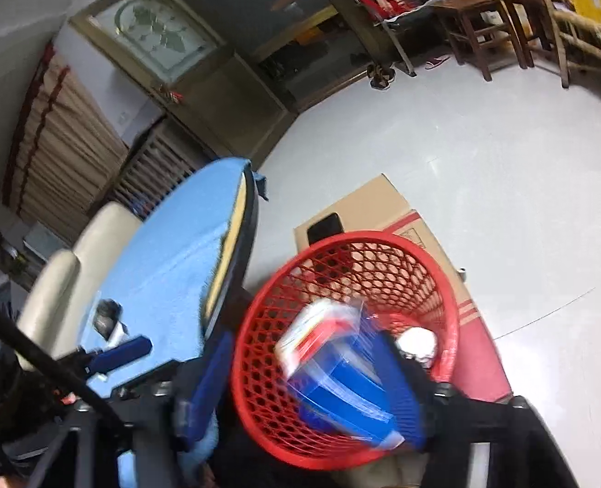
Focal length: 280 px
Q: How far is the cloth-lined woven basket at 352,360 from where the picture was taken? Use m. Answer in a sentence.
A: This image doesn't seem to have a cloth-lined woven basket in it.
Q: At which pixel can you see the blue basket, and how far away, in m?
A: I can't answer that: there isn't a blue basket in the photo.
Q: Depth reading at the basket at 267,348? Use m. Answer in a sentence.
A: Measured from the camera, the basket at 267,348 is 0.320 metres away.
